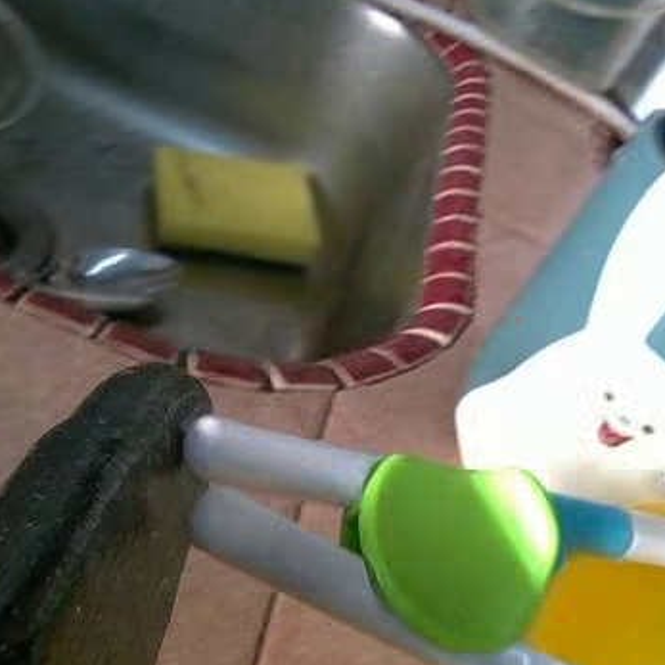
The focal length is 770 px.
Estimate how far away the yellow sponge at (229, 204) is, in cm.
46.1
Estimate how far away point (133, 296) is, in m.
0.404
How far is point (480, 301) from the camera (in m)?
0.263
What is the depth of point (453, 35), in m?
0.428
